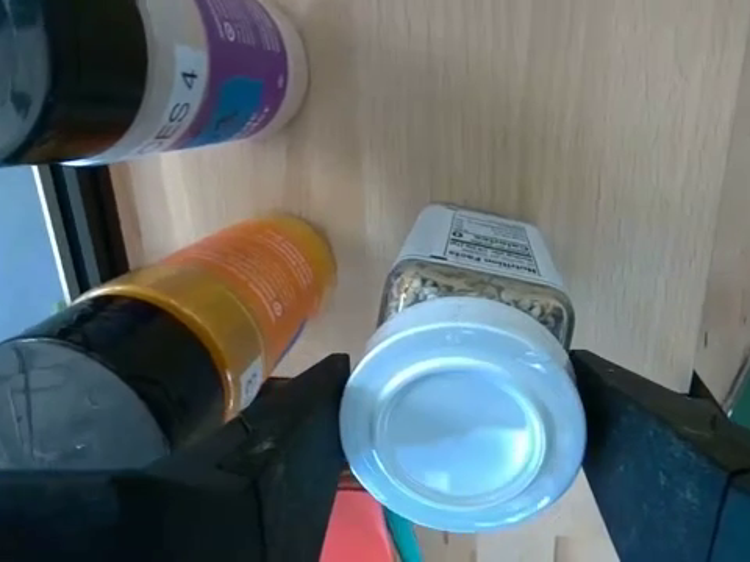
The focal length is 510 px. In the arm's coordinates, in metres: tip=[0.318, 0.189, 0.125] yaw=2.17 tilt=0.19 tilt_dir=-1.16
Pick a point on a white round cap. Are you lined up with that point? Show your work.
White round cap: pixel (463, 420)
Going straight down, the gripper lands at: (462, 373)
Error right in the image ~ 0.003 m
Error up in the image ~ 0.005 m, ignoring height (the point only appears below the landing spot because of the viewpoint)
Image right, in the arm's axes = (cos(yaw), sin(yaw)) = (cos(2.17), sin(2.17)) = (-0.564, 0.826)
Image up, in the arm's axes = (-sin(yaw), cos(yaw)) = (-0.826, -0.564)
Move = error right * image right + error up * image up = 0.003 * (-0.564, 0.826) + 0.005 * (-0.826, -0.564) = (-0.006, 0.000) m
Target = tip + move = (0.318, 0.189) + (-0.006, 0.000) = (0.312, 0.189) m
Length of the move = sqrt((-0.006)**2 + 0.000**2) = 0.006 m
Lined up (within 0.02 m)? 0.006 < 0.02, so yes
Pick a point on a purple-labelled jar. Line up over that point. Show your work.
Purple-labelled jar: pixel (116, 71)
Going straight down, the gripper lands at: (462, 373)
Error right in the image ~ -0.060 m
Error up in the image ~ 0.061 m
Image right, in the arm's axes = (cos(yaw), sin(yaw)) = (cos(2.17), sin(2.17)) = (-0.564, 0.826)
Image up, in the arm's axes = (-sin(yaw), cos(yaw)) = (-0.826, -0.564)
Move = error right * image right + error up * image up = -0.060 * (-0.564, 0.826) + 0.061 * (-0.826, -0.564) = (-0.017, -0.084) m
Target = tip + move = (0.318, 0.189) + (-0.017, -0.084) = (0.301, 0.105) m
Length of the move = sqrt((-0.017)**2 + (-0.084)**2) = 0.086 m
Already lined up (within 0.02 m)? 0.086 >= 0.02, so no
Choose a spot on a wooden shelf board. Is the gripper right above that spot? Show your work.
Wooden shelf board: pixel (647, 156)
Going straight down, the gripper lands at: (462, 373)
Error right in the image ~ 0.053 m
Error up in the image ~ 0.040 m
Image right, in the arm's axes = (cos(yaw), sin(yaw)) = (cos(2.17), sin(2.17)) = (-0.564, 0.826)
Image up, in the arm's axes = (-sin(yaw), cos(yaw)) = (-0.826, -0.564)
Move = error right * image right + error up * image up = 0.053 * (-0.564, 0.826) + 0.040 * (-0.826, -0.564) = (-0.063, 0.021) m
Target = tip + move = (0.318, 0.189) + (-0.063, 0.021) = (0.255, 0.210) m
Length of the move = sqrt((-0.063)**2 + 0.021**2) = 0.066 m
Lined up (within 0.02 m)? 0.066 >= 0.02, so no
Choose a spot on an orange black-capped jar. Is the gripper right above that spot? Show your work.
Orange black-capped jar: pixel (147, 352)
Going straight down, the gripper lands at: (462, 373)
Error right in the image ~ -0.061 m
Error up in the image ~ 0.009 m
Image right, in the arm's axes = (cos(yaw), sin(yaw)) = (cos(2.17), sin(2.17)) = (-0.564, 0.826)
Image up, in the arm's axes = (-sin(yaw), cos(yaw)) = (-0.826, -0.564)
Move = error right * image right + error up * image up = -0.061 * (-0.564, 0.826) + 0.009 * (-0.826, -0.564) = (0.027, -0.055) m
Target = tip + move = (0.318, 0.189) + (0.027, -0.055) = (0.345, 0.134) m
Length of the move = sqrt(0.027**2 + (-0.055)**2) = 0.061 m
Lined up (within 0.02 m)? 0.061 >= 0.02, so no
